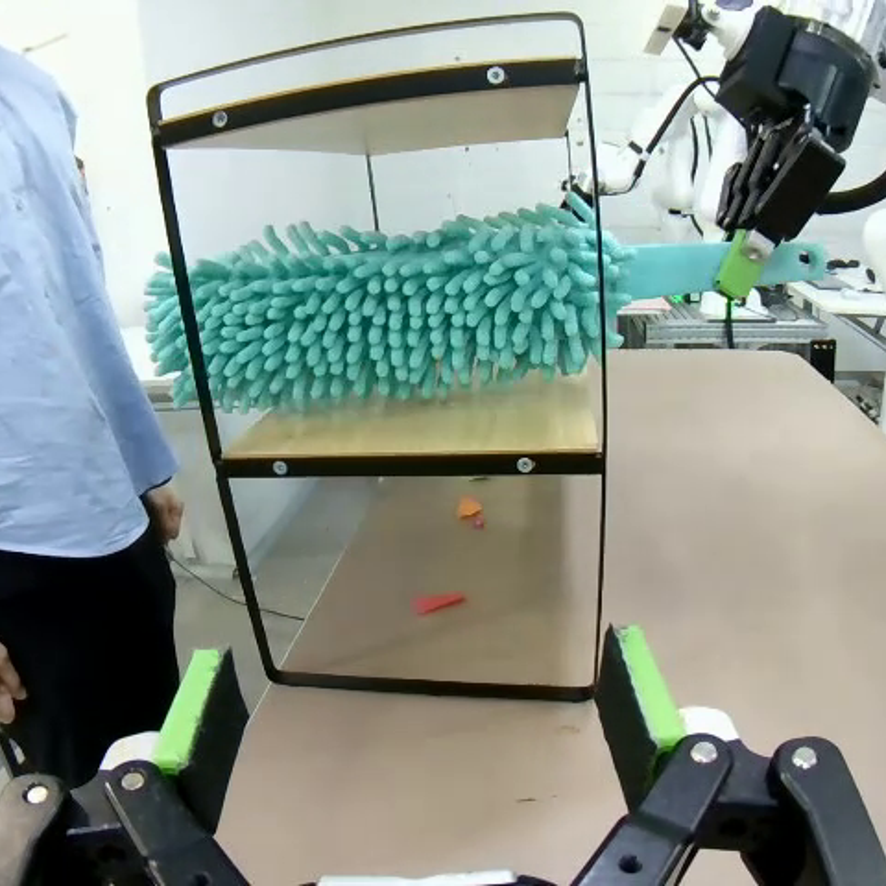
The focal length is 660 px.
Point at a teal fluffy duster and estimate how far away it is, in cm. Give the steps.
Position in the image: (314, 318)
Endpoints: (391, 236), (405, 398)
Apparent span = sqrt((405 - 391)^2 + (398 - 236)^2) = 163 px
Actual span ≈ 8.6 cm
Depth = focal length * actual span / apparent span = 660 * 8.6 / 163 = 34.8 cm
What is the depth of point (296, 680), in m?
0.415
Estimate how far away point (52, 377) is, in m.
0.528
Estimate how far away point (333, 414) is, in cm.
37.0
